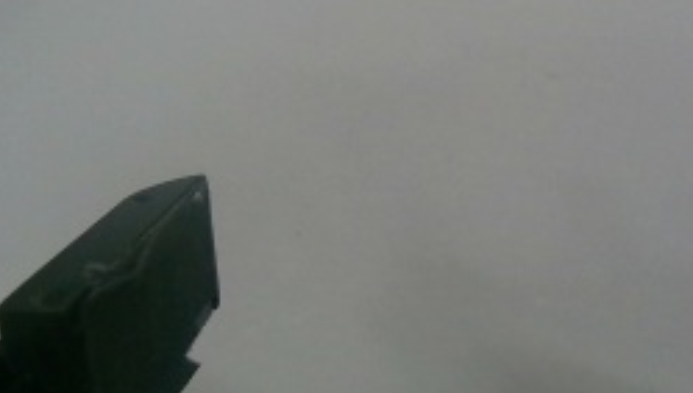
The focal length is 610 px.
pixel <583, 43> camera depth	19.4 cm
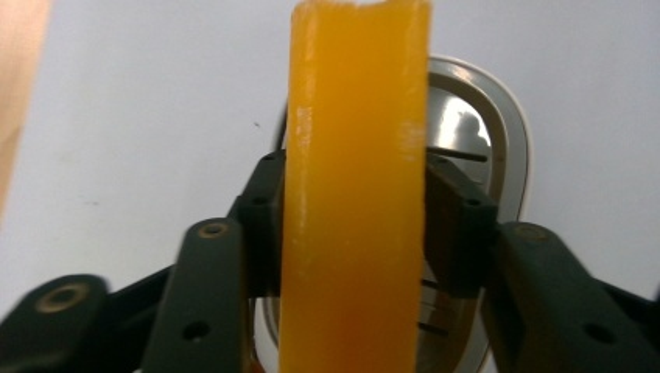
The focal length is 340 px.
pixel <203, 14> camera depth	17.8 cm
